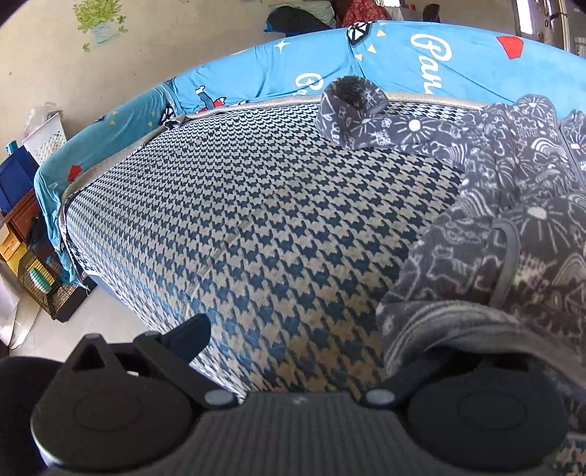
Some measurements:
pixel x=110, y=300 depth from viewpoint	33 inches
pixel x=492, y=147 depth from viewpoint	9 inches
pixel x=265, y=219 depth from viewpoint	11 inches
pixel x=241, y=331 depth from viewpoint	8 inches
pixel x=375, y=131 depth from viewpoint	13 inches
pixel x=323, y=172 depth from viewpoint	13 inches
